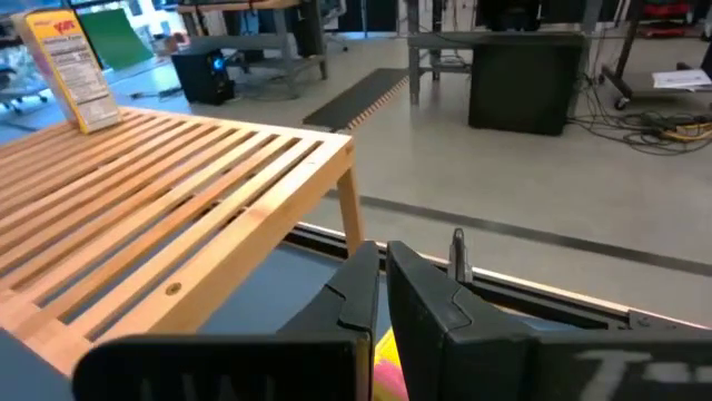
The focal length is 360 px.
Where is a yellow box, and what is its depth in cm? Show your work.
Pixel: (48, 28)
Endpoints: (45, 78), (92, 55)
Size in pixels = √((92 - 45)² + (78 - 55)²) = 52 px
Real size ≈ 5.3 cm
Depth = focal length · real size / size in pixels = 360 · 5.3 / 52 = 36.7 cm
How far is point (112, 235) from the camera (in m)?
0.23
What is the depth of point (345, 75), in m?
3.68
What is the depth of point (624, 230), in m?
1.60
